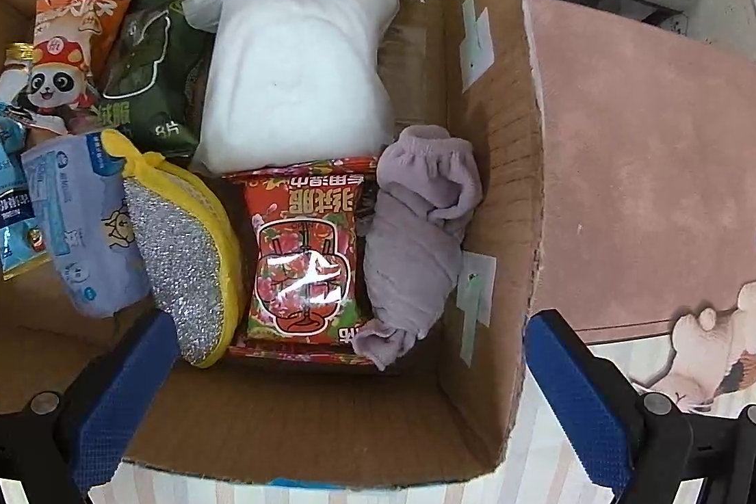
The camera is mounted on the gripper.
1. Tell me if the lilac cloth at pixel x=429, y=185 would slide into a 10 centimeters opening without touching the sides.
Yes
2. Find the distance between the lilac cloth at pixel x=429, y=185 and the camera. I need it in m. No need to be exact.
It's 0.18 meters away.
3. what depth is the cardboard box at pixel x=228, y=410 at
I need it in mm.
Maybe 172 millimeters.
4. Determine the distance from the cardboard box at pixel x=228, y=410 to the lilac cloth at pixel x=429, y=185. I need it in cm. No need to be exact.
It's about 14 centimeters.
